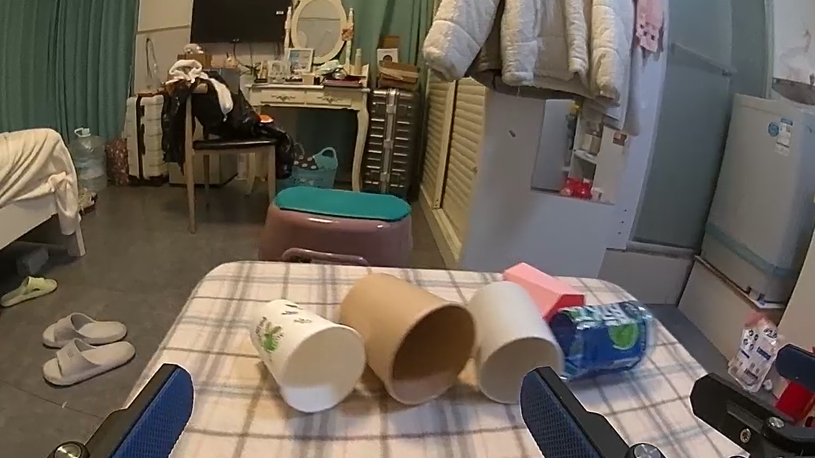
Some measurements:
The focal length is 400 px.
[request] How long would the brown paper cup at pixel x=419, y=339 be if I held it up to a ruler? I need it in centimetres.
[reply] 10.9
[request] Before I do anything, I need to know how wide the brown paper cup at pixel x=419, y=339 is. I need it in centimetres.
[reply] 7.5
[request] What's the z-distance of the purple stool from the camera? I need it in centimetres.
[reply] 84.0
